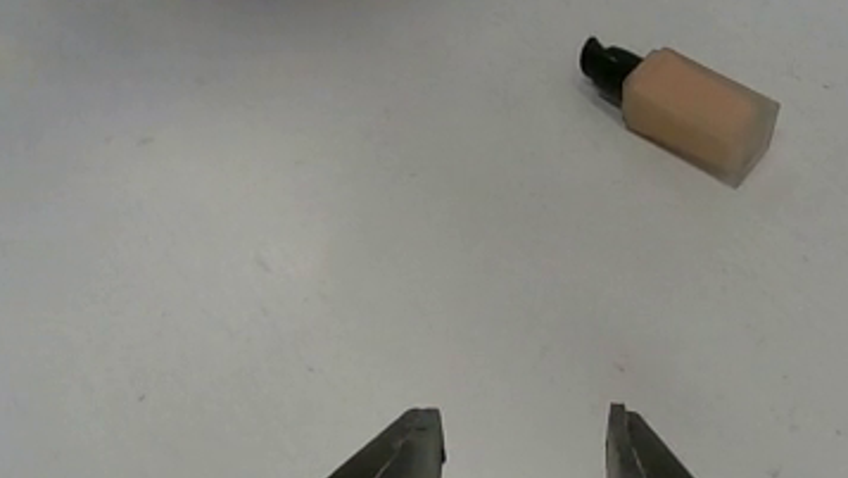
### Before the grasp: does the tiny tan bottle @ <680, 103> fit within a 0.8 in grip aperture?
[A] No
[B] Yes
A

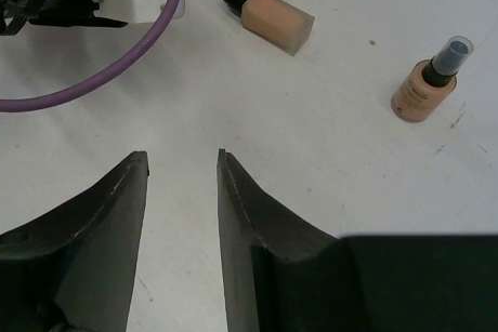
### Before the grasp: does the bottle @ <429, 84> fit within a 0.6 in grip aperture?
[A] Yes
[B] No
B

